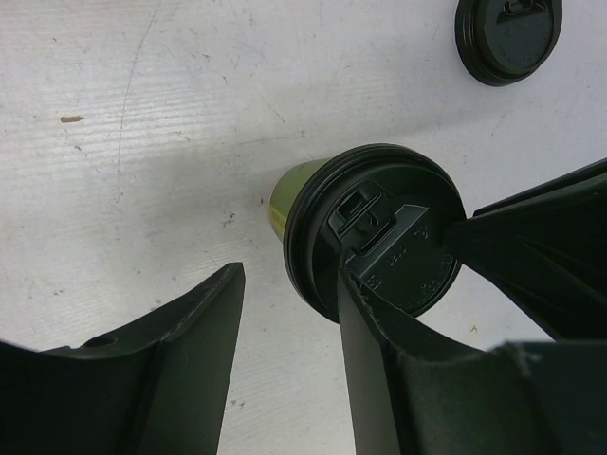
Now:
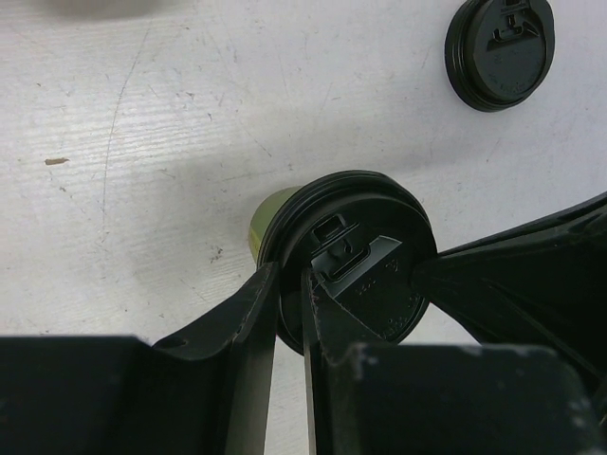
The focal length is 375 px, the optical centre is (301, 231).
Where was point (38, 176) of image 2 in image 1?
[53, 134]
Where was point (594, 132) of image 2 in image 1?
[594, 110]
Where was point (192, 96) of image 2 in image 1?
[207, 58]
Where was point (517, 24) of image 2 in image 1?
out of view
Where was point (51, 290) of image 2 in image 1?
[65, 250]
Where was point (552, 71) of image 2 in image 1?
[558, 47]
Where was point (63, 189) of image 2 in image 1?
[78, 147]
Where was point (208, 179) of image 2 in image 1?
[222, 143]
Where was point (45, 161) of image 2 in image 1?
[60, 119]
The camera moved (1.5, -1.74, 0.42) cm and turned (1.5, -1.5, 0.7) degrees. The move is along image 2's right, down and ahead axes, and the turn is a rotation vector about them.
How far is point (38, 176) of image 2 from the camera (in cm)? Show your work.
Same point in image 1: (53, 134)
Lens distortion: small
Corrected for the turn = (53, 134) rotated by (-1.5, 1.5, -0.7) degrees = (67, 149)
Disparity in x = 67 - 38 = 29 px
Pixels from centre = 67 - 301 = -234 px
Depth = (focal length · move right - pixels from centre · move ahead) / disparity = (375 · 1.5 - (-234) · 0.42) / 29 = (562.5 - (-98.28)) / 29 = 660.78 / 29 = 22.8 cm
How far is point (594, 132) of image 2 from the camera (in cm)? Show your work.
Same point in image 1: (594, 110)
Lens distortion: small
Corrected for the turn = (594, 110) rotated by (-1.5, 1.5, -0.7) degrees = (606, 115)
Disparity in y = 115 - 132 = -17 px
Pixels from centre = 115 - 231 = -116 px
Depth = (focal length · move down - pixels from centre · move ahead) / disparity = (375 · (-1.74) - (-116) · 0.42) / (-17) = (-652.5 - (-48.72)) / (-17) = -603.78 / (-17) = 35.5 cm
